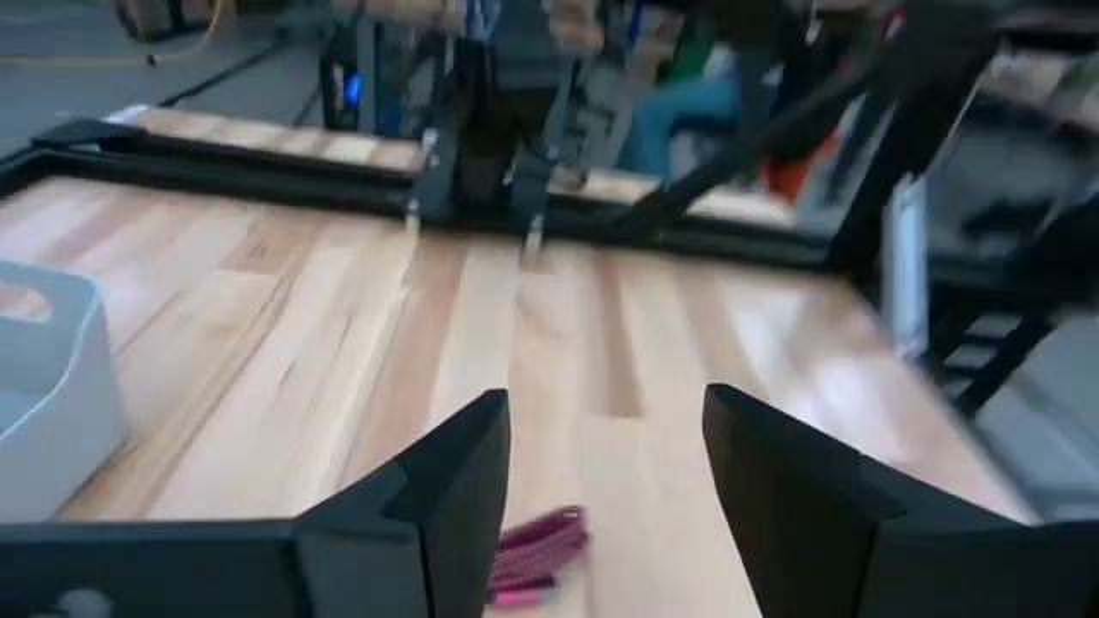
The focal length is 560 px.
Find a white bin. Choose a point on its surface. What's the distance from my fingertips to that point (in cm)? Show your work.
Where the fingertips would meet: pixel (606, 411), depth ≈ 11.0 cm
White bin: pixel (62, 419), depth ≈ 23.2 cm
Forward = object depth - fingertip depth = 23.2 - 11.0 = 12.2 cm
Right of the fingertips ≈ -21.8 cm
Down from the fingertips ≈ 2.5 cm
Total distance = √(forward² + right² + down²) = √(12.2² + (-21.8)² + 2.5²) = 25.1 cm
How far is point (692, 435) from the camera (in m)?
0.339
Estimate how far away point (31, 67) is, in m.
2.753
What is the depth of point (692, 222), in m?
0.548
